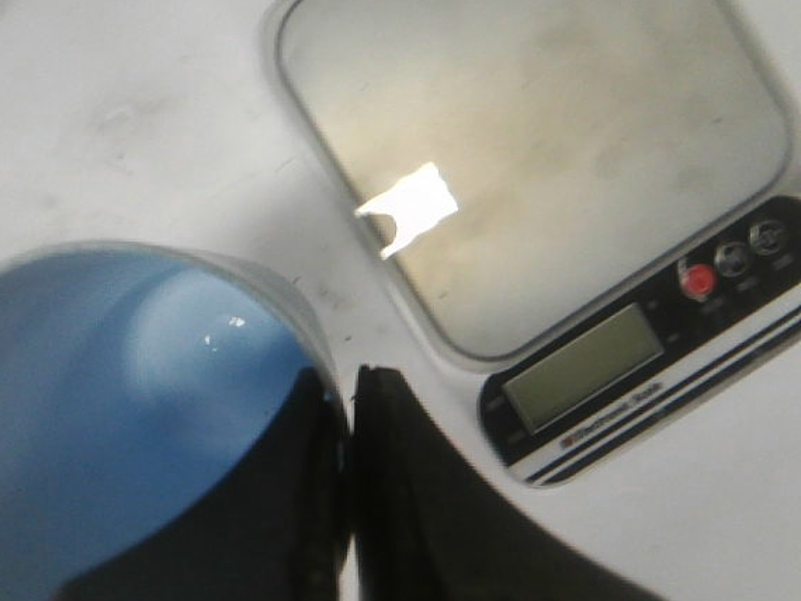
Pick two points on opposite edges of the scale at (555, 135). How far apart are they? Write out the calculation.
Actual size: about 14.0 cm
Edges: (385, 259), (756, 50)
Size in the image = sqrt((756 - 385)^2 + (259 - 50)^2) = 426 px
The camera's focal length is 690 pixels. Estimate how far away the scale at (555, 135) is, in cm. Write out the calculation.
Distance from the camera = focal length * actual size / size in the image = 690 * 14.0 / 426 = 22.7 cm
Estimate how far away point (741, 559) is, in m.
0.269
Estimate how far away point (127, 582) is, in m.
0.060
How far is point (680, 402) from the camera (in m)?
0.250
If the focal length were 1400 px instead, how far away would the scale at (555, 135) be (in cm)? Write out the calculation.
Distance from the camera = focal length * actual size / size in the image = 1400 * 14.0 / 426 = 46.0 cm
